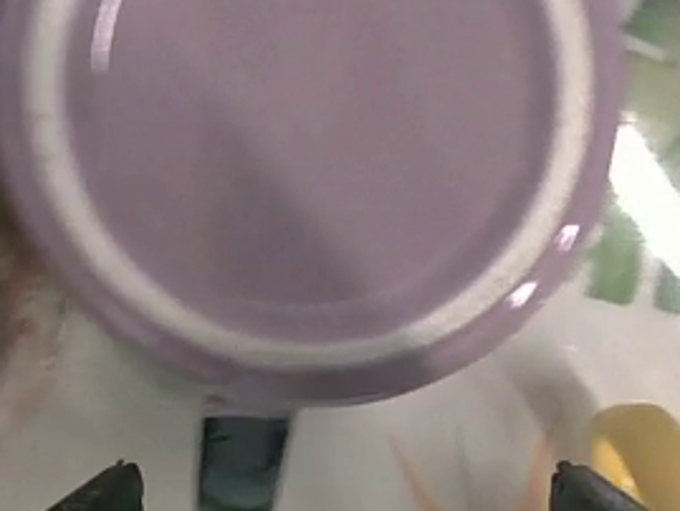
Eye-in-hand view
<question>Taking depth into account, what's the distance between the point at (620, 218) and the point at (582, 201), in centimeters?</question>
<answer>About 9.1 cm</answer>
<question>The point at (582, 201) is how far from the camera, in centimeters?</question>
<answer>About 13.0 cm</answer>
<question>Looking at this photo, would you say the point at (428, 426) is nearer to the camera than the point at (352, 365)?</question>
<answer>No</answer>
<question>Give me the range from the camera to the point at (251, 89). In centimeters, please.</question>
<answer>About 12.6 cm</answer>
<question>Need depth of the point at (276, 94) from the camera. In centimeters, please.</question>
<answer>About 12.7 cm</answer>
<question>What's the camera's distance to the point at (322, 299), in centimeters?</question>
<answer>About 12.9 cm</answer>
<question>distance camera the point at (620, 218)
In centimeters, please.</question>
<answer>About 21.6 cm</answer>
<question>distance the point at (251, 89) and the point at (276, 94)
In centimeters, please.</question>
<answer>About 0.3 cm</answer>
